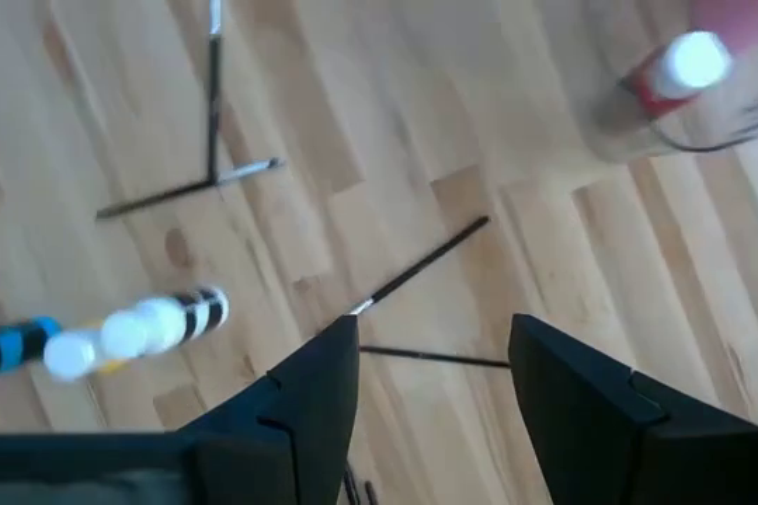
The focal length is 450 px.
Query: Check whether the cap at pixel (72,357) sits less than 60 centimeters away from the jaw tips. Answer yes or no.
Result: Yes.
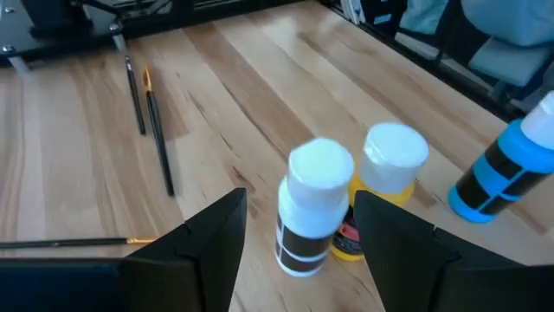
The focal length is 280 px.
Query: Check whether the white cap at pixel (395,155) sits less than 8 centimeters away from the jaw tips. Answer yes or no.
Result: Yes.
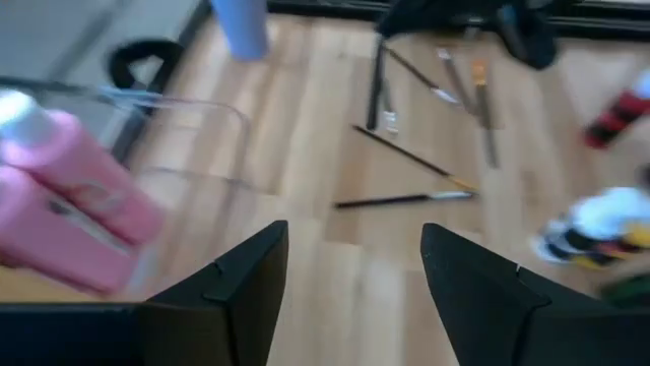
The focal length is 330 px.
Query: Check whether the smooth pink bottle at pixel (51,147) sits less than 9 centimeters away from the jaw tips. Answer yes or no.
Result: No.
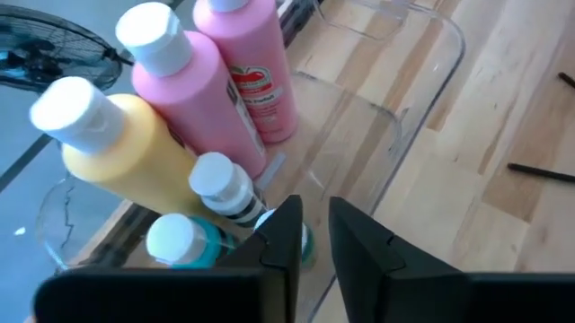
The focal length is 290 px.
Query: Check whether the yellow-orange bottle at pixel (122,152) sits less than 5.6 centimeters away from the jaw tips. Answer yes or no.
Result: No.
